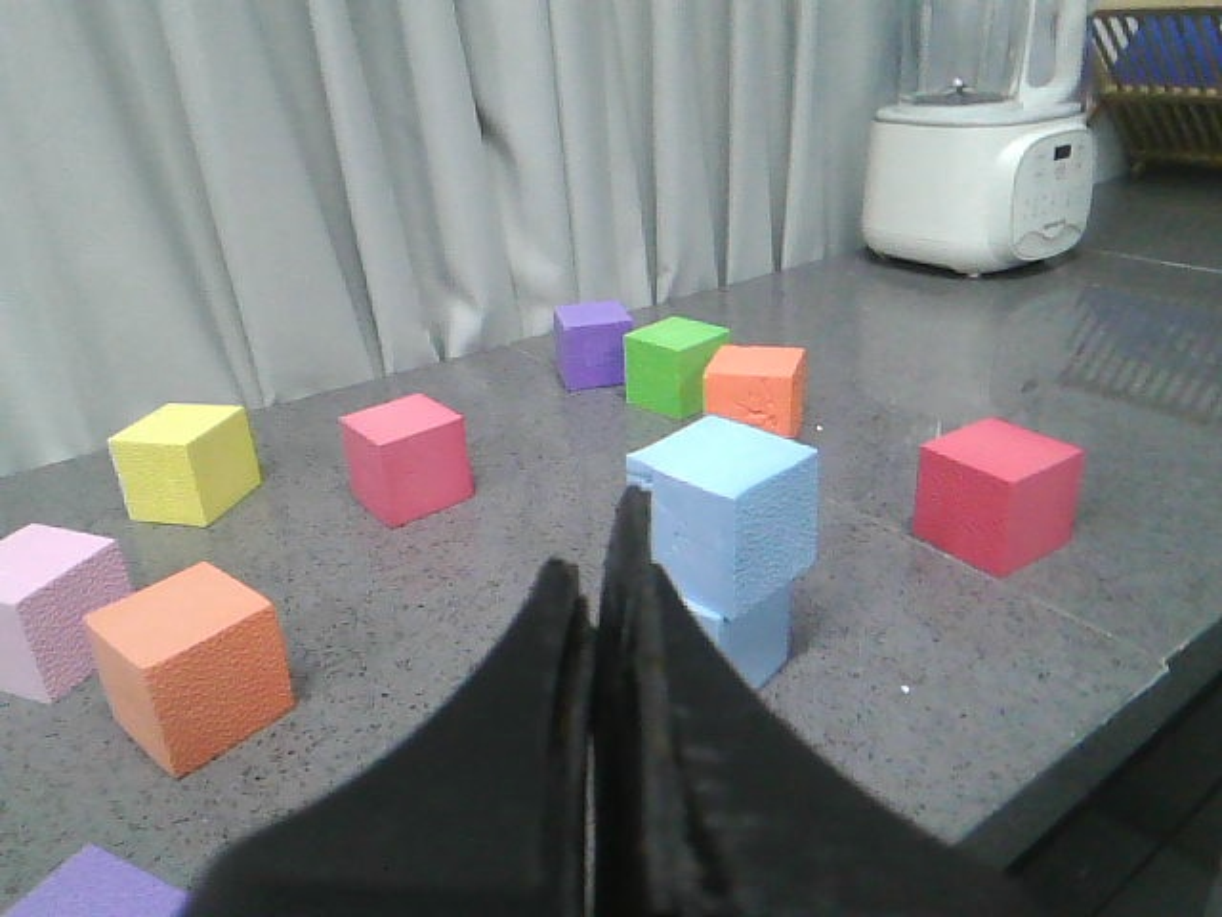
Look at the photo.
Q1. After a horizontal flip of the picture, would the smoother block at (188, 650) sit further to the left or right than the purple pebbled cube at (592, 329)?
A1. Right

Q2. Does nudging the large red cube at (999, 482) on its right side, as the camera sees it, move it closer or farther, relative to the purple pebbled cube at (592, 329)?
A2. Closer

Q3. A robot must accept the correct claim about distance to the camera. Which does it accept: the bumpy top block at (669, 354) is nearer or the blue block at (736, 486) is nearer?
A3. The blue block is nearer

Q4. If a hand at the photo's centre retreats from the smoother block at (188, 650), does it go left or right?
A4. Right

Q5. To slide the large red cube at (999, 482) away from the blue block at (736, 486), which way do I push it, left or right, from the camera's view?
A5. Right

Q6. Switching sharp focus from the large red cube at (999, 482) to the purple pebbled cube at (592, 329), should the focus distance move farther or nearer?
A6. Farther

